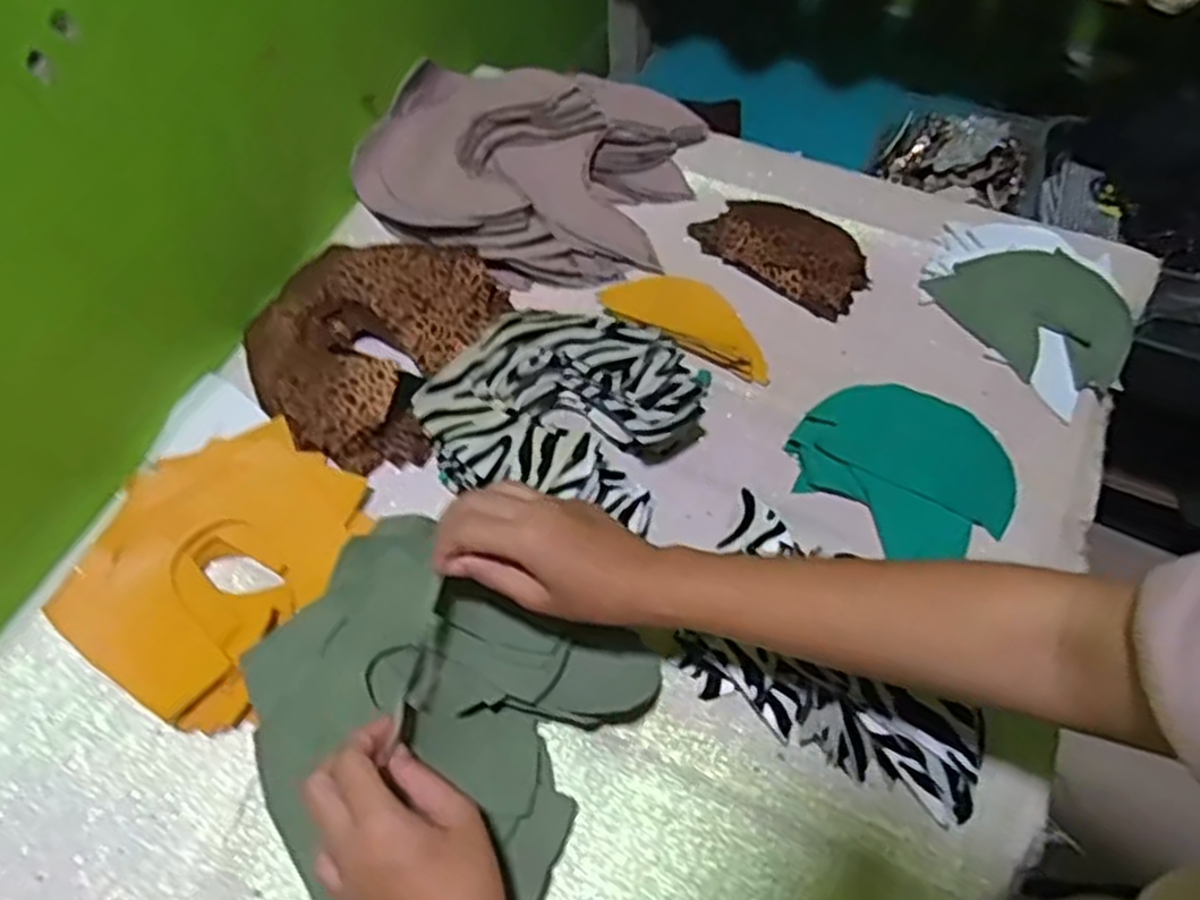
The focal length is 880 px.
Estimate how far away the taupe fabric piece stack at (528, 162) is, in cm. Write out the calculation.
Opposite edges: (381, 119), (689, 200)
Physical size ≈ 26.7 cm
Size in pixels = √((689 - 381)² + (200 - 119)²) = 318 px
Distance = focal length × physical size / size in pixels = 880 × 26.7 / 318 = 73.9 cm
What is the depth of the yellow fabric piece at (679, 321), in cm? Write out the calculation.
Opposite edges: (599, 295), (769, 380)
Physical size ≈ 14.6 cm
Size in pixels = √((769 - 599)² + (380 - 295)²) = 190 px
Distance = focal length × physical size / size in pixels = 880 × 14.6 / 190 = 67.6 cm
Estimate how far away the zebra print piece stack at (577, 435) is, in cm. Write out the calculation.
Opposite edges: (423, 382), (692, 441)
Physical size ≈ 19.0 cm
Size in pixels = √((692 - 423)² + (441 - 382)²) = 275 px
Distance = focal length × physical size / size in pixels = 880 × 19.0 / 275 = 60.8 cm
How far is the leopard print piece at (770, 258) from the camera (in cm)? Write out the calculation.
Opposite edges: (692, 223), (849, 312)
Physical size ≈ 14.6 cm
Size in pixels = √((849 - 692)² + (312 - 223)²) = 180 px
Distance = focal length × physical size / size in pixels = 880 × 14.6 / 180 = 71.4 cm
